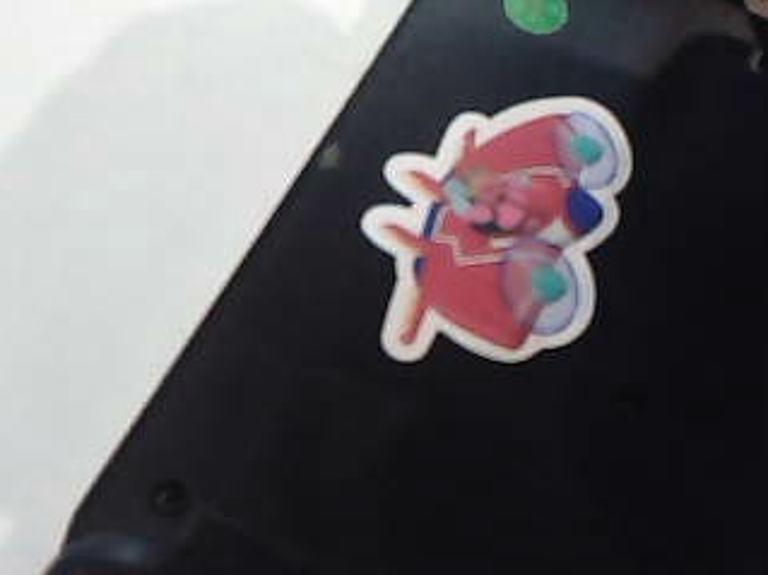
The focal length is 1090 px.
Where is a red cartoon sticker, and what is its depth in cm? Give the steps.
Pixel: (489, 232)
Edges: (388, 254), (616, 216)
Size in the image = sqrt((616 - 388)^2 + (254 - 216)^2) = 231 px
True size: about 3.3 cm
Depth = focal length * true size / size in the image = 1090 * 3.3 / 231 = 15.6 cm
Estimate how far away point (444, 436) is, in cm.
13.0
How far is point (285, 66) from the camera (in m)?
0.184
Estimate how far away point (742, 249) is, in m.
0.153
